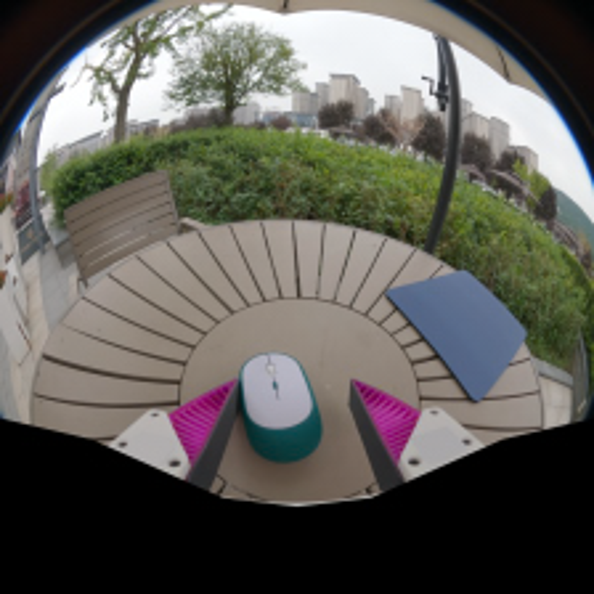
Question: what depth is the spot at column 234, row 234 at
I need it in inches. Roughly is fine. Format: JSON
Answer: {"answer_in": 17}

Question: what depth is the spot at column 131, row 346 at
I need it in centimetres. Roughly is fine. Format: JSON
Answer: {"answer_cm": 22}

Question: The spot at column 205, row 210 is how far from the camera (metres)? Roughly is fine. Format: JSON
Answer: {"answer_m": 2.01}

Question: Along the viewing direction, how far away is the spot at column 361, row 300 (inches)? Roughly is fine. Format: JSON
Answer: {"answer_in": 12}

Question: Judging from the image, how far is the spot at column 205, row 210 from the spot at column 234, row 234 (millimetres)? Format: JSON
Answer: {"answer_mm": 1878}

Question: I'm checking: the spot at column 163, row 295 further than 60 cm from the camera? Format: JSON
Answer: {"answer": false}

